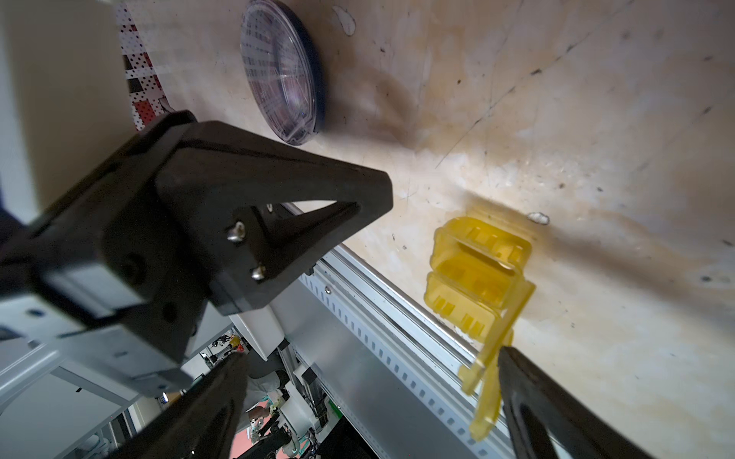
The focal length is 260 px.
relative position of the round navy pillbox @ (282, 71) wrt fingertips in gripper coords
1: left: 5.3 cm; up: 9.6 cm; forward: 11.3 cm
2: left: 5.3 cm; down: 9.6 cm; forward: 11.3 cm
3: right: 5.3 cm; up: 9.6 cm; forward: 11.3 cm
4: right: 5.3 cm; down: 9.6 cm; forward: 11.3 cm
-> 1
